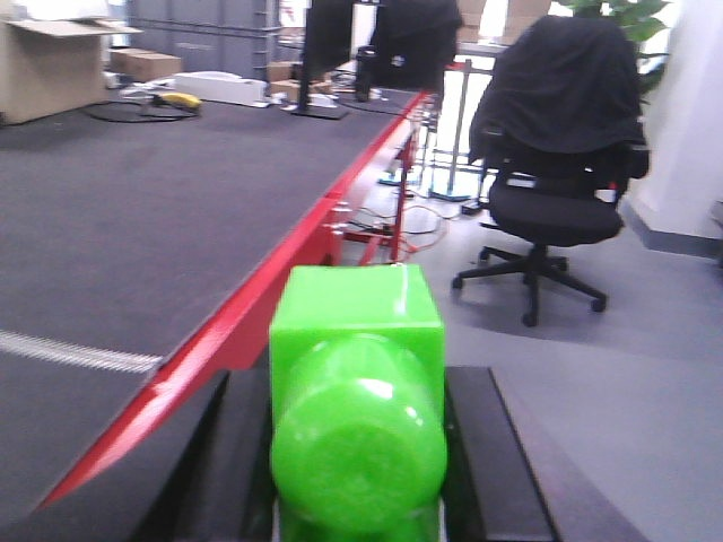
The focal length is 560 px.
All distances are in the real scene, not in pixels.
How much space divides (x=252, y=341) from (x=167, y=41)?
1.843 metres

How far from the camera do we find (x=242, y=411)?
100 mm

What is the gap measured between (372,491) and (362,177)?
122.0cm

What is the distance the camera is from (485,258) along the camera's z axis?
2.531 m

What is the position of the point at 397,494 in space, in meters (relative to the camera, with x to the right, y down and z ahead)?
(0.007, 0.037, 0.083)

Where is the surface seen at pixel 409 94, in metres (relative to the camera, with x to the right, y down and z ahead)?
(0.260, -0.626, 2.334)

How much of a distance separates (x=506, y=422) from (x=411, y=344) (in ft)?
0.065

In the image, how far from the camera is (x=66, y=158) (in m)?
1.199

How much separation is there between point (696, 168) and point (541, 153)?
930mm

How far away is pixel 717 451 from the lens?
1.553 metres

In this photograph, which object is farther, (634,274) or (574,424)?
(634,274)

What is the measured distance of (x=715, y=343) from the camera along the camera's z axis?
205.1 cm

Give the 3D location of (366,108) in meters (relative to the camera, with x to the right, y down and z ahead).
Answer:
(0.067, -0.462, 1.908)

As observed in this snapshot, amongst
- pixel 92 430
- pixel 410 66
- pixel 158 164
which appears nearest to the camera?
pixel 92 430

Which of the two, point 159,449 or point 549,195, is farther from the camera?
point 549,195

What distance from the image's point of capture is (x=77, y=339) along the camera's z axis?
0.636 m

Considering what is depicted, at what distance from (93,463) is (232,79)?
162.8 centimetres

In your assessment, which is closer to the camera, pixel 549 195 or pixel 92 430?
pixel 92 430

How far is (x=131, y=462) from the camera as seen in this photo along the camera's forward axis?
83mm

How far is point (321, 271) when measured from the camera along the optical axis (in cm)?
11.8

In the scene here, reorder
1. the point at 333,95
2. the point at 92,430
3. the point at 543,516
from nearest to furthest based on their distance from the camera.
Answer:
1. the point at 543,516
2. the point at 92,430
3. the point at 333,95

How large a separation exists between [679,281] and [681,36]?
4.029ft

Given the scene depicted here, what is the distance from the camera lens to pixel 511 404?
0.098m
